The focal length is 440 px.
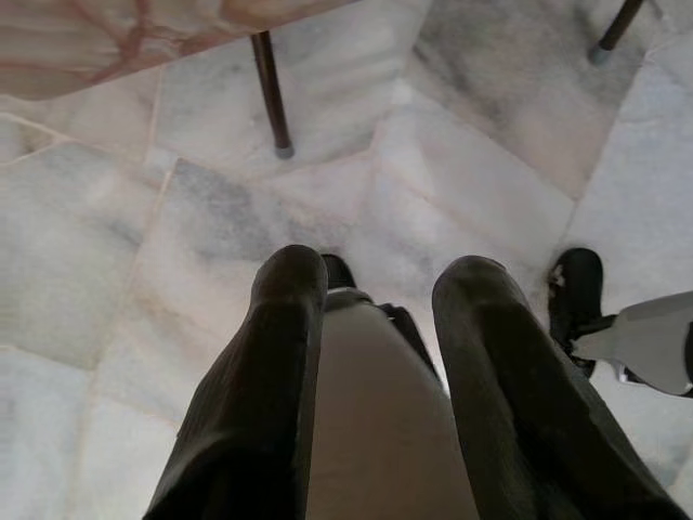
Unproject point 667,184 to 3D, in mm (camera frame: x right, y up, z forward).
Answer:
(470, 113, 636)

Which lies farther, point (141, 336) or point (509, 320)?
point (141, 336)

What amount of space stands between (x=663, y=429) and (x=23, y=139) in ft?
3.386

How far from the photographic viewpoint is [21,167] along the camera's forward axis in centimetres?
61.9

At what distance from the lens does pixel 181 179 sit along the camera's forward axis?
0.620 metres

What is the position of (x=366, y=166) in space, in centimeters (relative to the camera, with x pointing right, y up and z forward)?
(2.8, 13.5, 62.7)

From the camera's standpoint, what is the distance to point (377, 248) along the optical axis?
63.2 centimetres

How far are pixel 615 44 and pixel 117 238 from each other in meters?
0.747

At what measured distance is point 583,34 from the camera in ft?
2.049

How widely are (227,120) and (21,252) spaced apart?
35.1 centimetres

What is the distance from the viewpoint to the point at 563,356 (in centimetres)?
6.8

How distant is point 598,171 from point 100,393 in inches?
31.26

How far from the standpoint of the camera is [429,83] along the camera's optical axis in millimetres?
625

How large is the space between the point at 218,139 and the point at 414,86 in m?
0.288

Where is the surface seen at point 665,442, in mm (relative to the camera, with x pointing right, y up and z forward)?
(486, -276, 663)

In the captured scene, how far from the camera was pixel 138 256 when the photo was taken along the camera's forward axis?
0.626 m

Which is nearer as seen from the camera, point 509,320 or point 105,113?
point 509,320

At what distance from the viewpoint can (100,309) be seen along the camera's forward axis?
2.066ft

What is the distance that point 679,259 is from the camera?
641 millimetres

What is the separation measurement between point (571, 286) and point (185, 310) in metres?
0.541
